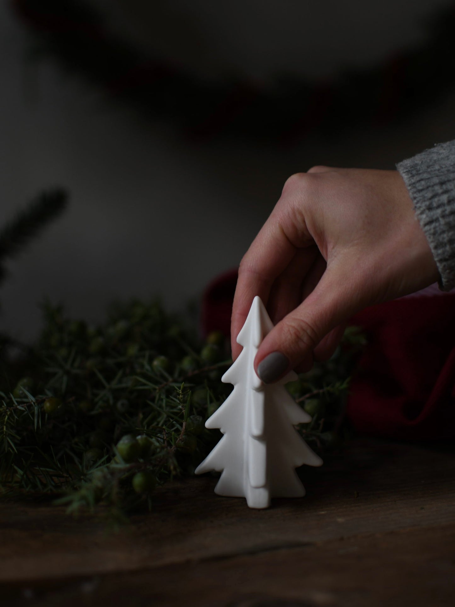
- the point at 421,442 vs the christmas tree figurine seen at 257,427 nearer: christmas tree figurine seen at 257,427
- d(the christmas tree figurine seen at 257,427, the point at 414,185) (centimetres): 13.5
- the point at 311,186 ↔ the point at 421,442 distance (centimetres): 16.6
